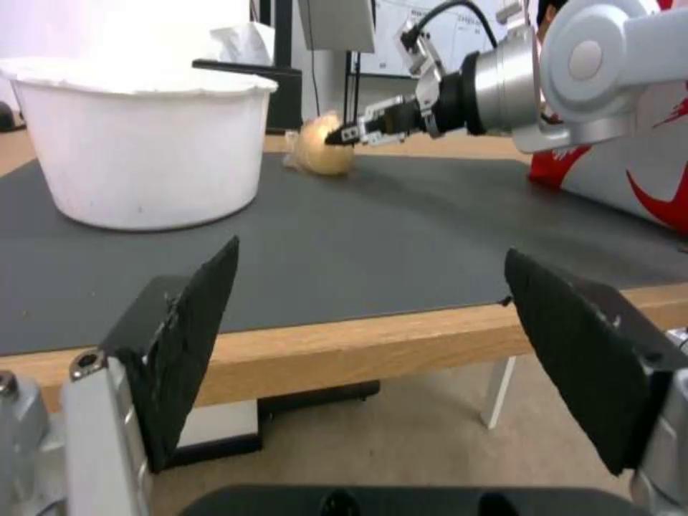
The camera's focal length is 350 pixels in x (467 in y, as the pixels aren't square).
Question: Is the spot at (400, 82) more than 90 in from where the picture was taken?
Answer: yes

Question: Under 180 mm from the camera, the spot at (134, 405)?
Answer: yes

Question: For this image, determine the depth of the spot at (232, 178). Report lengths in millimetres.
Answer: The spot at (232, 178) sits 332 mm from the camera.

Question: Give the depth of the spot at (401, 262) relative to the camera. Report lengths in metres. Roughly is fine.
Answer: The spot at (401, 262) has a depth from the camera of 0.30 m.

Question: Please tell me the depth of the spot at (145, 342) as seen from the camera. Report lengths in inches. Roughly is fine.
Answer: Relative to the camera, the spot at (145, 342) sits at a depth of 3 in.

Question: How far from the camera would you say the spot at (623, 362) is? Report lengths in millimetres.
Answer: Seen from the camera, the spot at (623, 362) lies at a depth of 79 mm.

